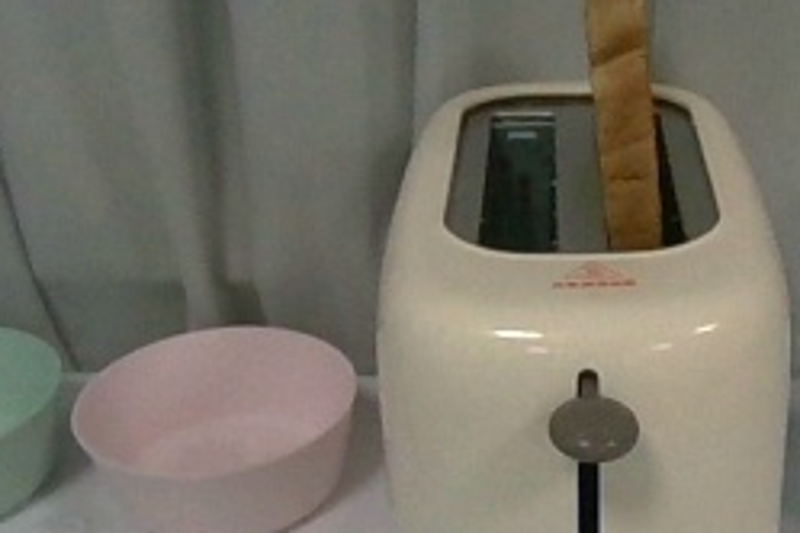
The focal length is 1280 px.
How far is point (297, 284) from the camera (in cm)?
59.0
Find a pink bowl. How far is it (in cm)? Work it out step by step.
Pixel: (213, 428)
Endpoints: (78, 436), (348, 436)
Apparent size = 348 - 78 = 270 px
Real size ~ 11.4 cm
Distance from the camera = focal length * real size / apparent size = 1280 * 11.4 / 270 = 54.0 cm
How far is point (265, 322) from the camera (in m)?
0.612
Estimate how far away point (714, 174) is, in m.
0.440
